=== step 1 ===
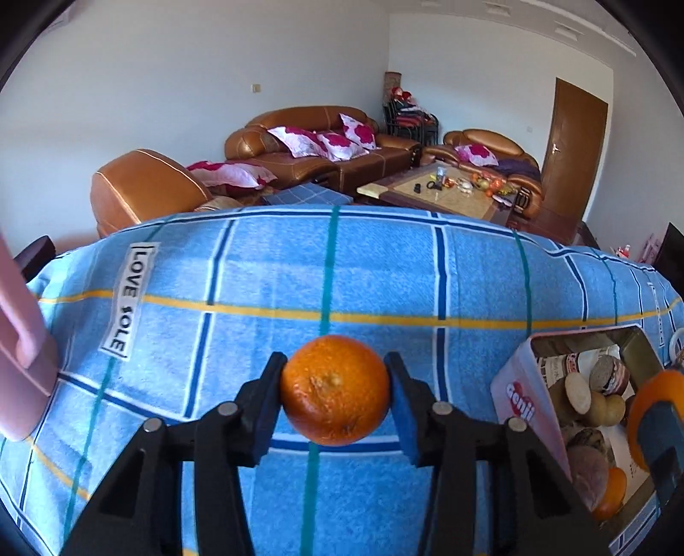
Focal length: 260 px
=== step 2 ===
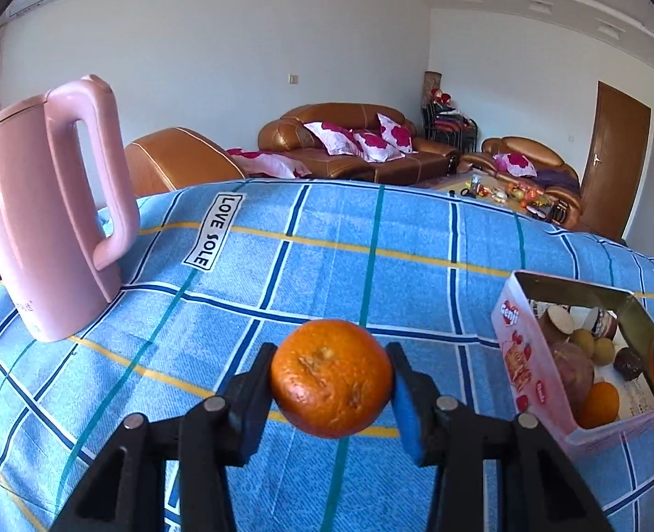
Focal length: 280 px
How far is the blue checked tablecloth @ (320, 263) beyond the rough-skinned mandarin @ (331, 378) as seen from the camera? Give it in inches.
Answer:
6.5
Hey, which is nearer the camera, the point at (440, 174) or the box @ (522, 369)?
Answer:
box @ (522, 369)
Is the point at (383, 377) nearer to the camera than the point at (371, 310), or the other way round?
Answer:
point at (383, 377)
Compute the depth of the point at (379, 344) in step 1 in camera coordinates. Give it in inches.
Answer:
6.5
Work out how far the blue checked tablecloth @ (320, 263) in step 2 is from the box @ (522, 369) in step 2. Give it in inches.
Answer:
7.3
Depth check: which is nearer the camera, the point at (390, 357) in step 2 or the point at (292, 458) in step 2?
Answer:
point at (390, 357) in step 2
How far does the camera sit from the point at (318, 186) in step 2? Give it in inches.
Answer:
11.5
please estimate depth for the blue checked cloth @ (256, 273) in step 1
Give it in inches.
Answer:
6.9
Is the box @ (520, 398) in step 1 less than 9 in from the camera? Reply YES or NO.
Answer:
YES
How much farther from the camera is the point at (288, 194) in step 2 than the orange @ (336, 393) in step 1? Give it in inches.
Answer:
7.5
